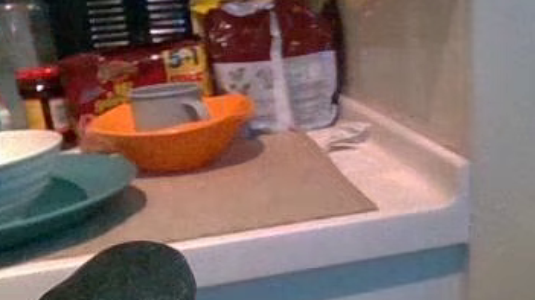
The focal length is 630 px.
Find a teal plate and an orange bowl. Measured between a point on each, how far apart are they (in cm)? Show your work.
Teal plate: at (86, 181), depth ≈ 55.3 cm
Orange bowl: at (182, 148), depth ≈ 60.3 cm
Offset across the image ≈ 8.2 cm
Depth offset = 60.3 - 55.3 = 5.0 cm
Total distance = sqrt(offset across the image^2 + depth offset^2) = sqrt(8.2^2 + 5.0^2) = 9.6 cm
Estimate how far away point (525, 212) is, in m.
0.50
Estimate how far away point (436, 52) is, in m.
0.51
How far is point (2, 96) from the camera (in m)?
0.80
